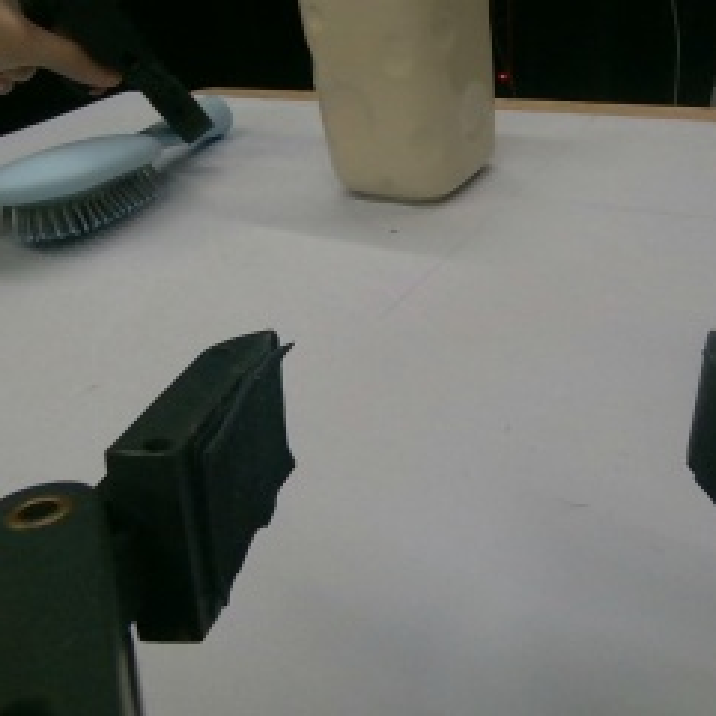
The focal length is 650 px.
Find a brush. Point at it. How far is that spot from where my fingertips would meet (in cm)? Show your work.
Where the fingertips would meet: pixel (488, 395), depth ≈ 11.2 cm
Brush: pixel (82, 186), depth ≈ 35.6 cm
Ahead = object depth - fingertip depth = 35.6 - 11.2 = 24.4 cm
Right of the fingertips ≈ -20.5 cm
Down from the fingertips ≈ -10.1 cm
Straight-line distance = √(ahead² + right² + down²) = √(24.4² + (-20.5)² + (-10.1)²) = 33.4 cm
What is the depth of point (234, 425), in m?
0.08
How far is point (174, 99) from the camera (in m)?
0.41
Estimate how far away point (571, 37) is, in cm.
156.0
